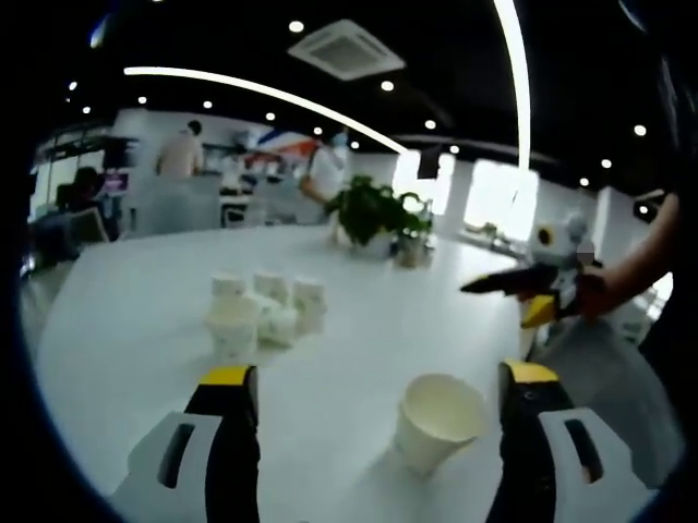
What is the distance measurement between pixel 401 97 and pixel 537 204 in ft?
11.368

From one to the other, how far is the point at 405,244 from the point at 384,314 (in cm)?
43.3

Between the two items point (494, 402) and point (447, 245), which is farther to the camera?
point (447, 245)

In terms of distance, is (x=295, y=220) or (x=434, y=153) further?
(x=295, y=220)

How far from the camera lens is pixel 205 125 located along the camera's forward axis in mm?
3125

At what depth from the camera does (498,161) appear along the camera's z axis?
4.304 meters

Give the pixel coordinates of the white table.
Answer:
(120, 327)

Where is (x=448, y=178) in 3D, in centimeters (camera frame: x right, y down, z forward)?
(186.0, -214.6, 507.1)

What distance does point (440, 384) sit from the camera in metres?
0.176

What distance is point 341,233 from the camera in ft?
3.085

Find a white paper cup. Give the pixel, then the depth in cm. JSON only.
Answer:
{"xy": [436, 420], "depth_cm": 14.5}

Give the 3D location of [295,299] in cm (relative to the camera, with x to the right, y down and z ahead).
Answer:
(-11.9, 4.9, 35.1)

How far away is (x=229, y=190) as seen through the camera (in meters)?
3.834

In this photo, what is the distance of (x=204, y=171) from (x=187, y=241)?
4199mm

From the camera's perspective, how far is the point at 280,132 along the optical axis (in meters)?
4.537

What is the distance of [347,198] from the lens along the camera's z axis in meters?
0.809

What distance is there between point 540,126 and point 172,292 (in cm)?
443.1

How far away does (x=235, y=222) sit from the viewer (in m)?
2.216

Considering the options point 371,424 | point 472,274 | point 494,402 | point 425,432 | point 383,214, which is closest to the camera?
point 425,432
